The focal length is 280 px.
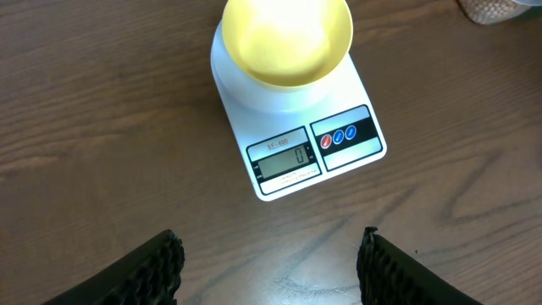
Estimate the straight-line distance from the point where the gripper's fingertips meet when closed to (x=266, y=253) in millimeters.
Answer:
212

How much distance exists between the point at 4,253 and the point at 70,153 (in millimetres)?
121

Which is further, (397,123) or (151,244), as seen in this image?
(397,123)

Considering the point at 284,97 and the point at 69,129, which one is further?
the point at 69,129

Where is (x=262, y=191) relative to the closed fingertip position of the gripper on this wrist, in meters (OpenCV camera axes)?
(-0.010, 0.007, 0.193)

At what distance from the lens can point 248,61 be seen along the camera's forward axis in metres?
0.282

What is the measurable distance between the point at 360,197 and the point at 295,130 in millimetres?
104

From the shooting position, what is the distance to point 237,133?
11.48 inches

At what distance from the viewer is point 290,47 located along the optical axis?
28.4 cm

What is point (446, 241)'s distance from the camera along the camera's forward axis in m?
0.299

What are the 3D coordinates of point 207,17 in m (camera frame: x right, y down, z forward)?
(-0.082, -0.168, 0.339)

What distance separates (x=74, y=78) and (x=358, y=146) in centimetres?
34.0

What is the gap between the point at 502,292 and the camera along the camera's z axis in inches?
11.45

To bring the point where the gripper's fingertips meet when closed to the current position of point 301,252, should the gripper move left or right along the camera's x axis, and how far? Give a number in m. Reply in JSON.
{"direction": "right", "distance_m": 0.031}

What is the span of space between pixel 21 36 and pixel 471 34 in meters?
0.555

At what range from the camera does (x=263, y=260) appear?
0.960 feet

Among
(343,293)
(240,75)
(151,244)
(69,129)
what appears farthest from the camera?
(69,129)

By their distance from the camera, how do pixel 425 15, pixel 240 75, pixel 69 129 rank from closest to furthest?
pixel 240 75
pixel 69 129
pixel 425 15

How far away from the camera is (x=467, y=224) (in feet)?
0.992

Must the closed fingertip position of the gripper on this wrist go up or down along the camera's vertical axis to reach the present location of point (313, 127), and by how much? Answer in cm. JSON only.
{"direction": "up", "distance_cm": 6.1}

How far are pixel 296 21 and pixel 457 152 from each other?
23.5 centimetres

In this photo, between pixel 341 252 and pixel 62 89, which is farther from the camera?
pixel 62 89

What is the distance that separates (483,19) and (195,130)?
0.373 m

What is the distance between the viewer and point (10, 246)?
291 millimetres

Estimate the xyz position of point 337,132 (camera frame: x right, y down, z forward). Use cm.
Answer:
(6.9, -2.2, 29.6)

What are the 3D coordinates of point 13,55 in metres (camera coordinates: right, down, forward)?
(-0.312, -0.117, 0.327)

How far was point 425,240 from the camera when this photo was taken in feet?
0.981
